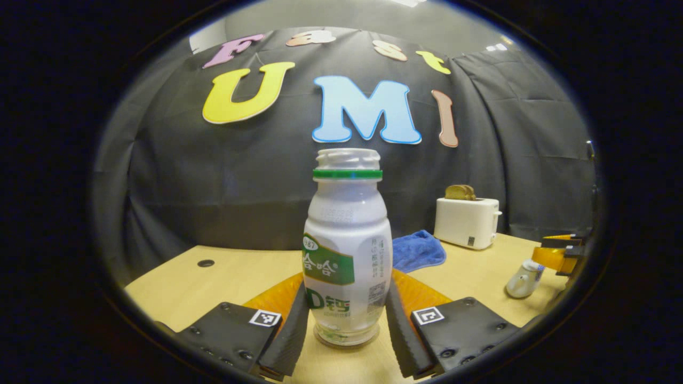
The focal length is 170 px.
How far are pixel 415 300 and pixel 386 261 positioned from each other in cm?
3.8

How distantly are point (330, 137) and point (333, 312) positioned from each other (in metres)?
0.491

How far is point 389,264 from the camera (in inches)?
3.84

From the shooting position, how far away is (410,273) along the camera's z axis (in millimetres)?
341

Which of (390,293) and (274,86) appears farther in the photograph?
(274,86)

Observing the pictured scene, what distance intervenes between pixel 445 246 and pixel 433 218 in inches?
5.27

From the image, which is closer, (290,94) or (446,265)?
(446,265)

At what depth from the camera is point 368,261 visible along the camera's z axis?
8.6 centimetres

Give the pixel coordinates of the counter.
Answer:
(176,288)

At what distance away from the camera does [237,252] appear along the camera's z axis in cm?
45.7

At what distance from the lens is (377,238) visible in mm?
88

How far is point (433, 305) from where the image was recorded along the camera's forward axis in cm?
7.0

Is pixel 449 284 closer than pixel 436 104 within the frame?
Yes

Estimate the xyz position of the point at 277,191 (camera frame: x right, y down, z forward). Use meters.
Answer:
(-0.184, -0.015, 0.477)

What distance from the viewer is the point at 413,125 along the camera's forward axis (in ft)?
1.710

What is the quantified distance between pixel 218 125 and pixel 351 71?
548 mm

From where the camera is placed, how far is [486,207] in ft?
1.166

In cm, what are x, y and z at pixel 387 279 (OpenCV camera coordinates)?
(3.2, 6.3, 9.8)
